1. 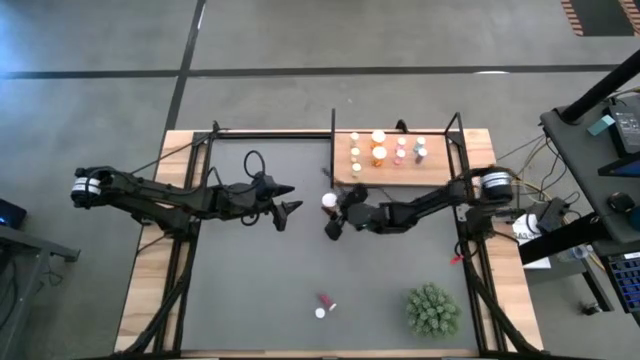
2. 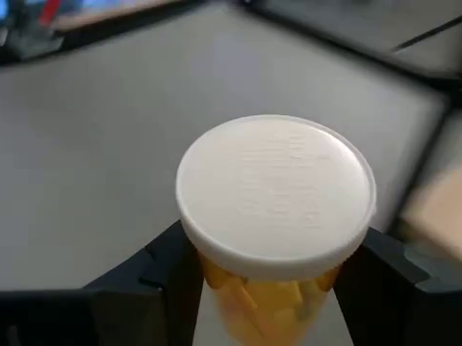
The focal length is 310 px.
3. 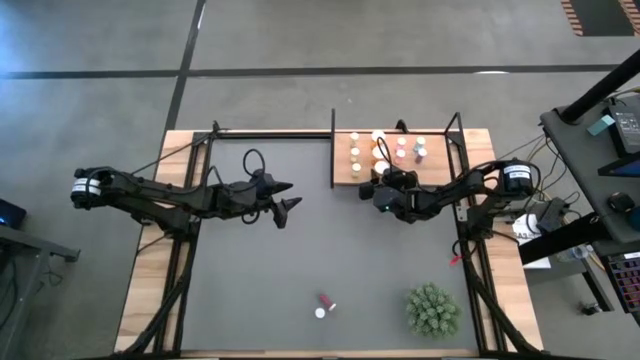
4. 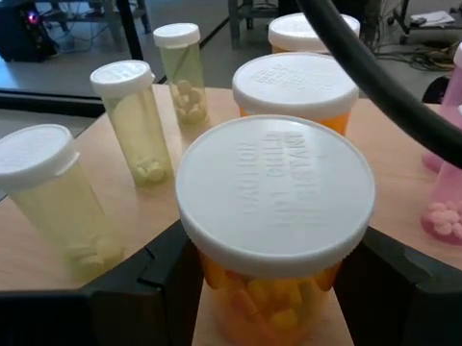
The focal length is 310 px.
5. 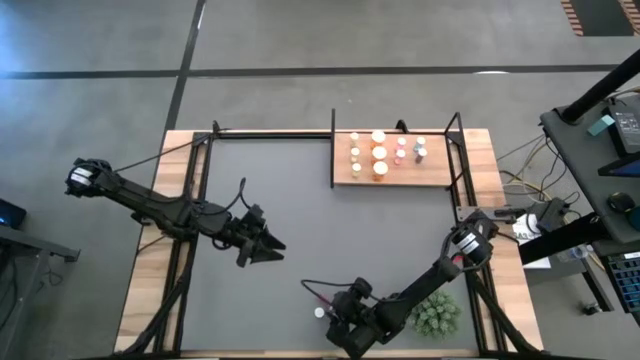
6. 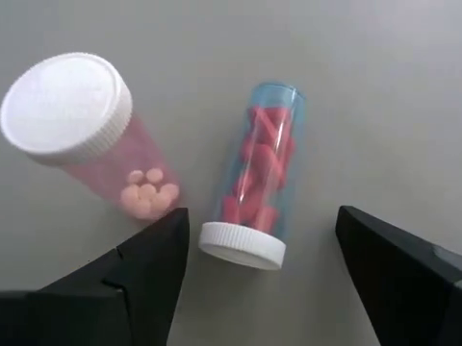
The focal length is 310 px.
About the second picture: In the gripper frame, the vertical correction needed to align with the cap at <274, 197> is 24 mm up.
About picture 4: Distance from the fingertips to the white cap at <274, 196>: 46 mm.
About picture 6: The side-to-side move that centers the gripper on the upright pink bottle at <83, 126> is 40 mm left.
